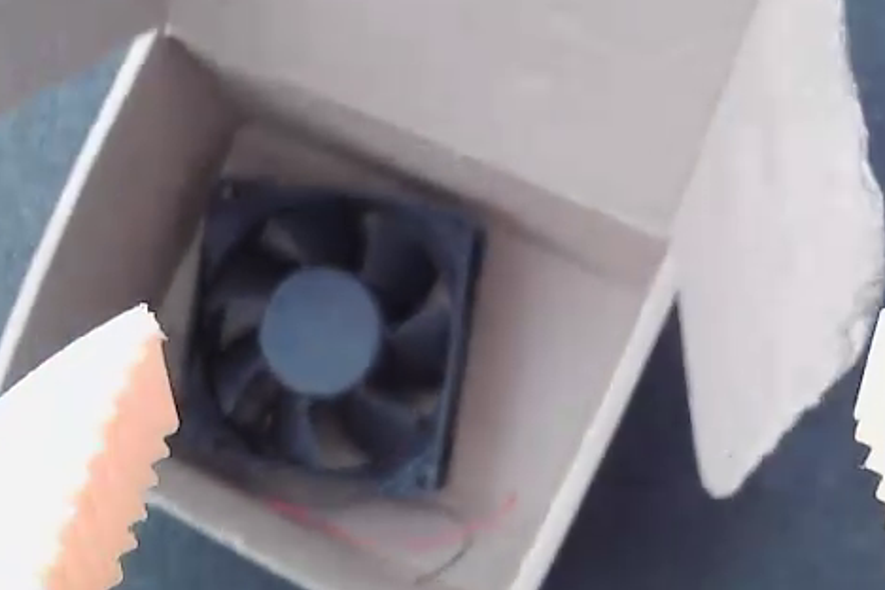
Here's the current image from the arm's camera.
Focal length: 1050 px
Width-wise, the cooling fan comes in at 9 cm.
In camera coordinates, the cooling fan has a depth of 33 cm.
